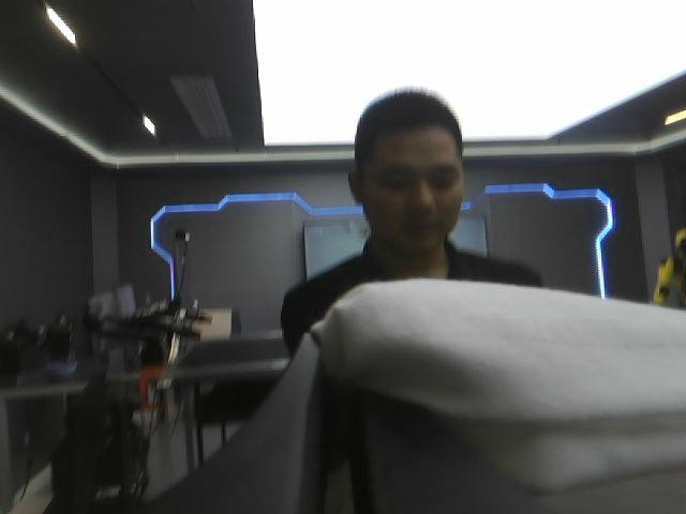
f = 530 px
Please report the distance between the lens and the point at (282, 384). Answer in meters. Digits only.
0.09
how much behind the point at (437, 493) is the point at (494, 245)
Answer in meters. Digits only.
4.11
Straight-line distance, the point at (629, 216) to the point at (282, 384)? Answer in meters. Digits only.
4.75
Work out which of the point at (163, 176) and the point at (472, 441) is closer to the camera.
point at (472, 441)
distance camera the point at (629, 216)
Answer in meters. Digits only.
4.24
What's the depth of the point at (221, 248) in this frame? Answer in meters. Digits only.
4.19
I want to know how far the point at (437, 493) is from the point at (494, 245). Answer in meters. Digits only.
4.28
